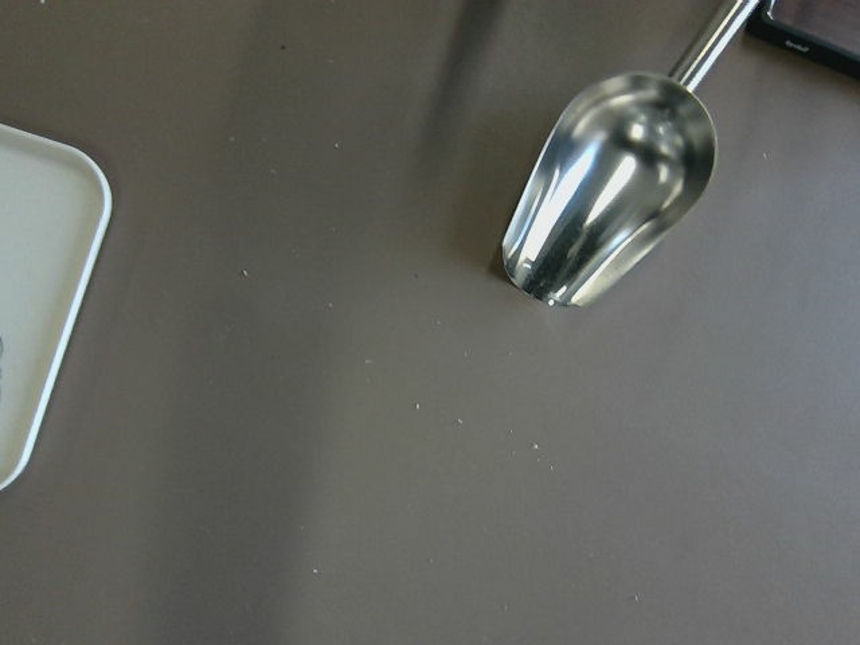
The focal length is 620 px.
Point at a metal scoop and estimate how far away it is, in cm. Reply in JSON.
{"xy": [628, 157], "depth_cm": 37.8}
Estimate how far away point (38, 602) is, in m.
0.38
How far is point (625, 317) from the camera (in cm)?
40.4
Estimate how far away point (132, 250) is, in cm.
38.3
